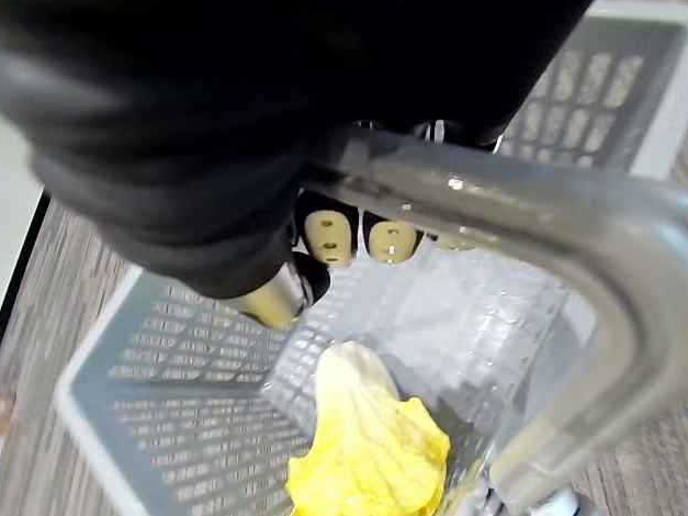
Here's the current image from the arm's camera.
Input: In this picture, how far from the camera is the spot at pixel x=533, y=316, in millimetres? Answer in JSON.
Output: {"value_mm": 299}
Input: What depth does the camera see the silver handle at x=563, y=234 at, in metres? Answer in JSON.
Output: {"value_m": 0.054}
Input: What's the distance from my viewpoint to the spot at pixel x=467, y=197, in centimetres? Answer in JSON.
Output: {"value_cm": 6.0}
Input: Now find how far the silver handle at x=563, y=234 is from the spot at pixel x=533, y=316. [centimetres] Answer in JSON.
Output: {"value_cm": 28.6}
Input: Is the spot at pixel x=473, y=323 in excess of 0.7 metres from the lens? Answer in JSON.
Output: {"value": false}
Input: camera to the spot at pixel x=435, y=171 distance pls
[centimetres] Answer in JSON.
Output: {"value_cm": 6.3}
